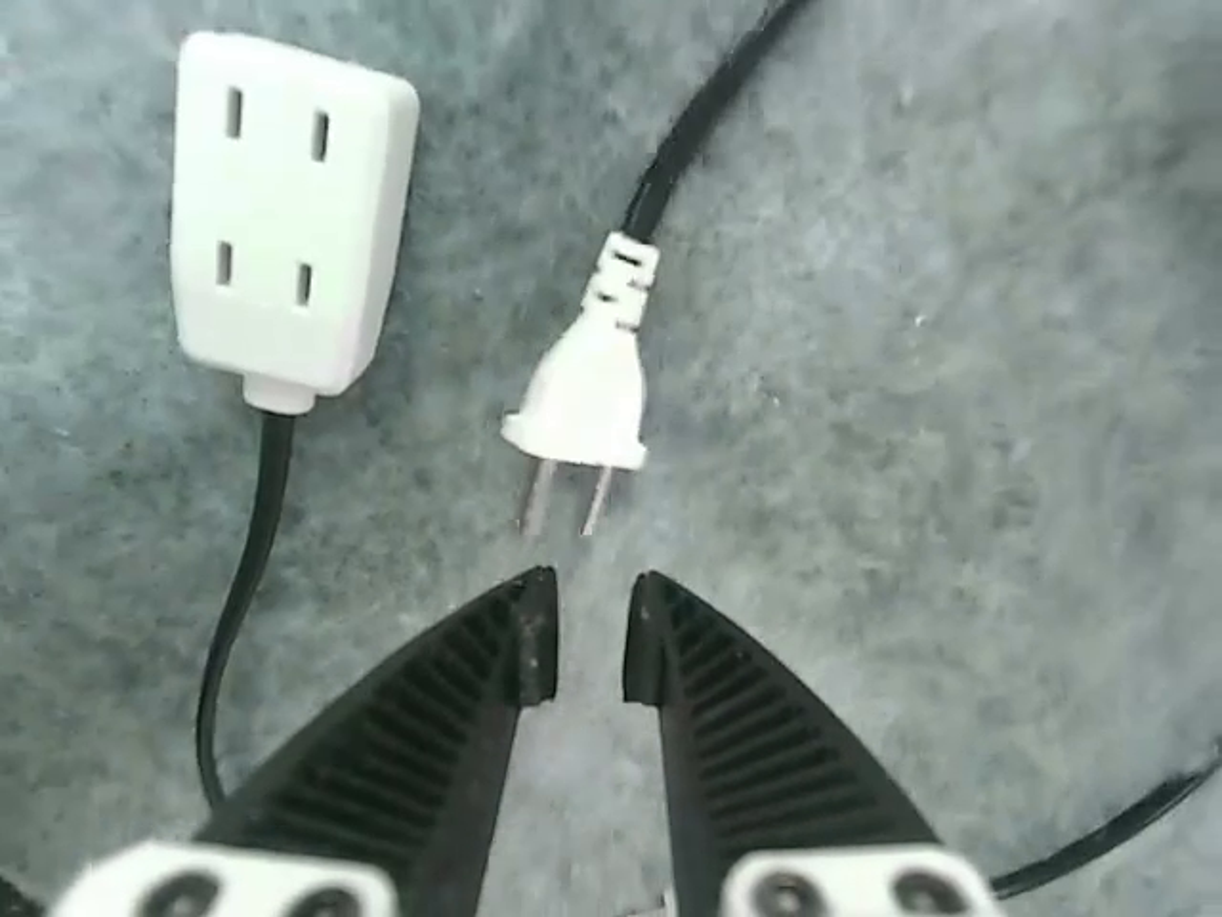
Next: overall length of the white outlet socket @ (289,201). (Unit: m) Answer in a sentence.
The actual length of the white outlet socket @ (289,201) is close to 0.057 m.
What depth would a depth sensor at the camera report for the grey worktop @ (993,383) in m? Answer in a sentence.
The grey worktop @ (993,383) has a depth from the camera of 0.157 m.
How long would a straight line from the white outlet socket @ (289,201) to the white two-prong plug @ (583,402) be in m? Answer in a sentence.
Going straight from the white outlet socket @ (289,201) to the white two-prong plug @ (583,402) covers 0.054 m.
